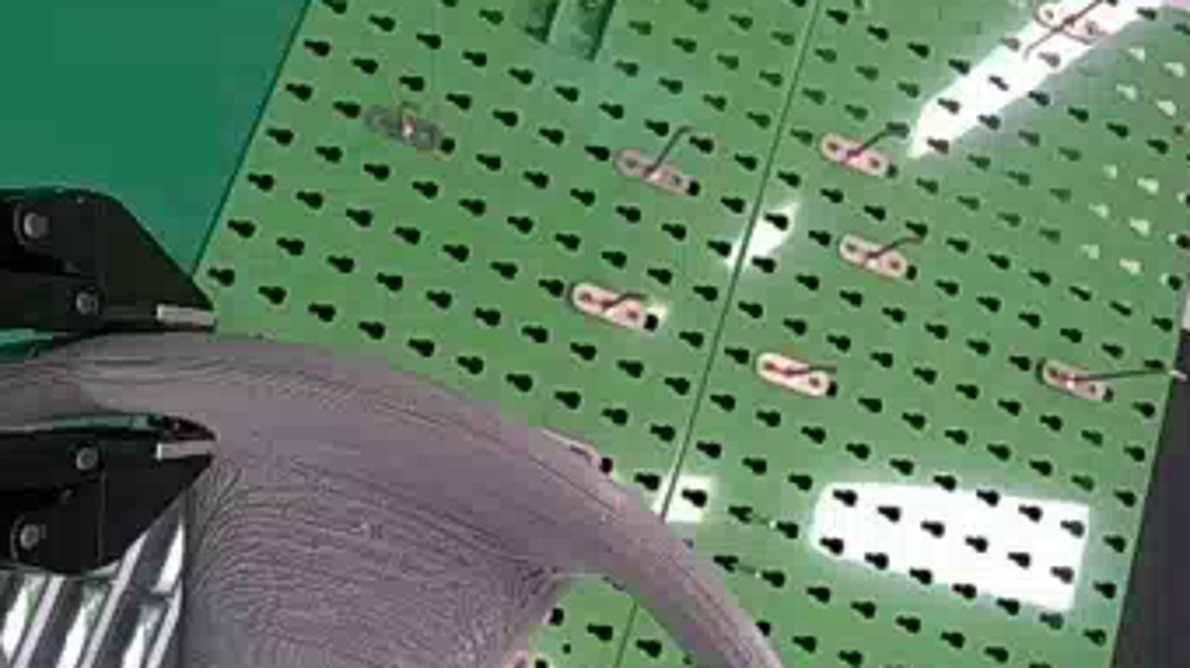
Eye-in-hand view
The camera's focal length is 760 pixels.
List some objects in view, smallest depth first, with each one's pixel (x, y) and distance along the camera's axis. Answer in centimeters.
- metal pegboard hook: [400, 124], 72.8 cm
- metal pegboard hook: [624, 309], 73.7 cm
- metal pegboard hook: [785, 372], 74.9 cm
- metal pegboard hook: [635, 162], 75.6 cm
- metal pegboard hook: [859, 155], 78.7 cm

